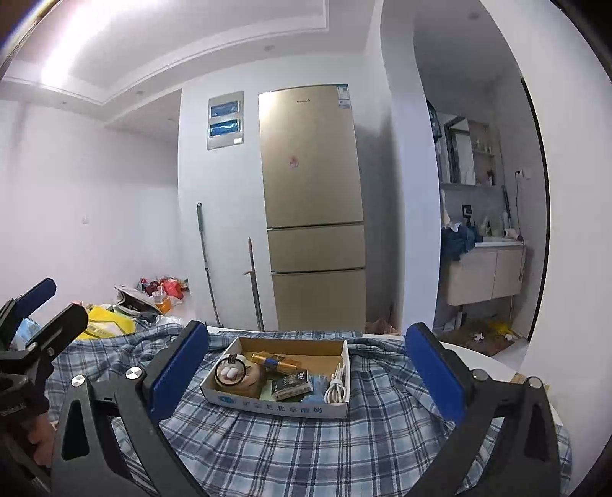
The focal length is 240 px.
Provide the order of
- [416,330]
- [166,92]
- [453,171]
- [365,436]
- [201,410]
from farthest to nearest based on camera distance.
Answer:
[166,92] > [453,171] > [201,410] > [365,436] > [416,330]

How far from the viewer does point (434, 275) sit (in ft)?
4.19

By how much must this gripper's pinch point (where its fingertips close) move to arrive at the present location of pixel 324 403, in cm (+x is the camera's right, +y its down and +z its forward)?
(2.6, 17.3, 15.7)

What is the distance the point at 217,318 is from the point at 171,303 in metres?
1.19

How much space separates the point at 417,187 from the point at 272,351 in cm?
117.4

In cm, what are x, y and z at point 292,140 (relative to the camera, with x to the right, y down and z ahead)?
(-7.0, -61.7, 115.4)

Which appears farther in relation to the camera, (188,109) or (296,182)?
(188,109)

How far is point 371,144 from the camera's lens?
158.1 cm

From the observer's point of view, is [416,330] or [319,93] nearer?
[416,330]

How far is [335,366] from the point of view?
1.402ft

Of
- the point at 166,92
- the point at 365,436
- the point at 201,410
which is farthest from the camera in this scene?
the point at 166,92

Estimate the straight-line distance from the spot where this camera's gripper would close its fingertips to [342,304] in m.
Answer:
1.21

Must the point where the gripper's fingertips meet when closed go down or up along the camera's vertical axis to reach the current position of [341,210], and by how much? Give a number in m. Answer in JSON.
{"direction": "up", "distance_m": 0.268}

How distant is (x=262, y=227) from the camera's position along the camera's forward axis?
1.77 meters

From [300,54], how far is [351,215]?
1.57 meters

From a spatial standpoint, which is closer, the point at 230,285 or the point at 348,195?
the point at 348,195

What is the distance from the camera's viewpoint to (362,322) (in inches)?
51.23

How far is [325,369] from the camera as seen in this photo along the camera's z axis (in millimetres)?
419

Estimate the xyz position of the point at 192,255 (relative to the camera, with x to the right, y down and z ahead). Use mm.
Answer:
(-969, 6, 1867)

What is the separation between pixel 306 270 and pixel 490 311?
1846mm

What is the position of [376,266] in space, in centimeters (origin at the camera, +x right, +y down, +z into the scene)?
(53.6, 8.2, 170.8)

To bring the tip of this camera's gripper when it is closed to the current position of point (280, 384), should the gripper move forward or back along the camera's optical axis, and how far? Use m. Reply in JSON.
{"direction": "forward", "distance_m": 0.204}

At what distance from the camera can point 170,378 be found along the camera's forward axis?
0.234ft

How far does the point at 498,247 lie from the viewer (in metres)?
1.17

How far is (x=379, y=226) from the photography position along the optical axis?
166.6 cm

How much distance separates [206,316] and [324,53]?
2569mm

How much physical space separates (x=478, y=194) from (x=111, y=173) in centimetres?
388.6
